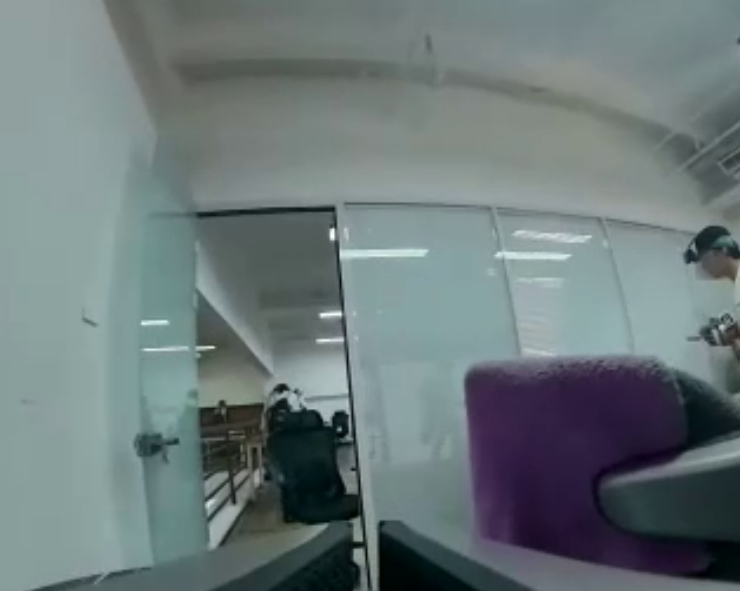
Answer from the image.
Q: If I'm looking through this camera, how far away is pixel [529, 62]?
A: 2.505 meters
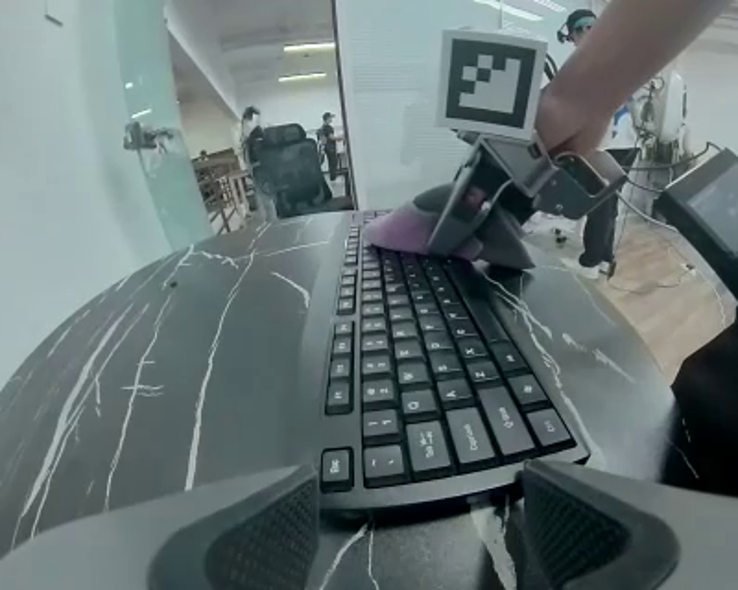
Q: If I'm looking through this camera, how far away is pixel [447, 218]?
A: 0.229 meters
